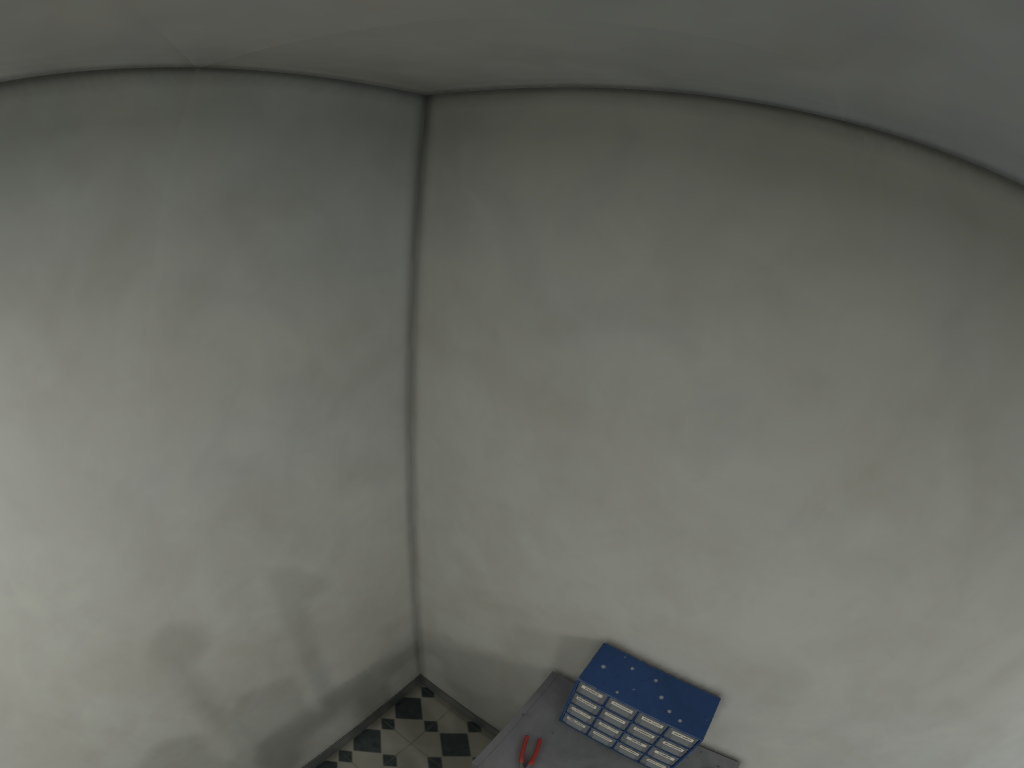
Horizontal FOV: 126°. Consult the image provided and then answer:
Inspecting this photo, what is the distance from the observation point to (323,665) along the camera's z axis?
4.681ft

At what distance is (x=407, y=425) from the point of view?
1446 millimetres

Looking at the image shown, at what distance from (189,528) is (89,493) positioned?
0.906 ft

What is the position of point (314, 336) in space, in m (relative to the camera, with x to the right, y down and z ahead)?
(-0.477, -0.115, 1.053)

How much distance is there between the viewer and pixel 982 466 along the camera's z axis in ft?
1.78

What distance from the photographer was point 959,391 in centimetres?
55.7

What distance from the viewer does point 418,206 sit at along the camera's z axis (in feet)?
3.86

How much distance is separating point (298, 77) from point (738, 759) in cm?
223.7

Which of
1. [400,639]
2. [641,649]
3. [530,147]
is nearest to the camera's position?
[530,147]

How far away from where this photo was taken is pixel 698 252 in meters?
0.80

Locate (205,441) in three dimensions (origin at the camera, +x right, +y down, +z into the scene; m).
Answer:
(-0.681, 0.128, 0.877)

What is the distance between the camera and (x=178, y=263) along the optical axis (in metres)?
0.71

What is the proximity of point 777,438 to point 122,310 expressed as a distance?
1.27m

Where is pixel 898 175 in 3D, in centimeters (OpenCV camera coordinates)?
(64.8, -35.0, 53.6)

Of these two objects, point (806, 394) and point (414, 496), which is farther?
point (414, 496)

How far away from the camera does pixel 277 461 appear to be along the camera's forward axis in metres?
1.06

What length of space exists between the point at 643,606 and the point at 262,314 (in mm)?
1182

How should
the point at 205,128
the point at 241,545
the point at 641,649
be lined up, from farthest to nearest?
1. the point at 641,649
2. the point at 241,545
3. the point at 205,128

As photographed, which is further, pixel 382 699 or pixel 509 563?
pixel 382 699

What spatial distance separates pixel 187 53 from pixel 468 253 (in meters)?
0.79

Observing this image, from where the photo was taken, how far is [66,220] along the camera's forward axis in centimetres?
49.7

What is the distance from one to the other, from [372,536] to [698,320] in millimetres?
1215

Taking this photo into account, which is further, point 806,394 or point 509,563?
point 509,563
